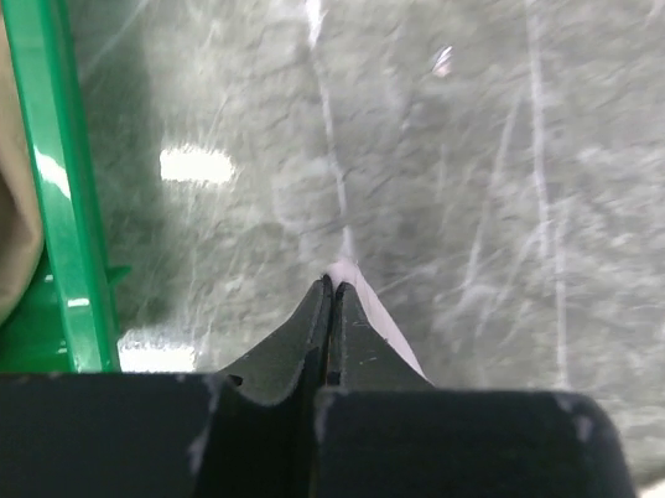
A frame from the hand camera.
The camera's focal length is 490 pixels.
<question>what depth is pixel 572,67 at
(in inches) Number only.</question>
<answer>8.7</answer>
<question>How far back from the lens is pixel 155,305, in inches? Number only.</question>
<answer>8.4</answer>
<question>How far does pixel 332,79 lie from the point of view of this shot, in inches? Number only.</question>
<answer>8.2</answer>
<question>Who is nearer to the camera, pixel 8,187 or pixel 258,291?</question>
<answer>pixel 8,187</answer>
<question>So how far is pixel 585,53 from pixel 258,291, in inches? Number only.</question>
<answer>7.5</answer>
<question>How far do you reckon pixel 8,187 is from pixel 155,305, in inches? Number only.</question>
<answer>2.8</answer>
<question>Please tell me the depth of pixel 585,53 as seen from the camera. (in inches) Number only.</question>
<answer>8.7</answer>
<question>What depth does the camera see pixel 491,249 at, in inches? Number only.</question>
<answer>9.1</answer>
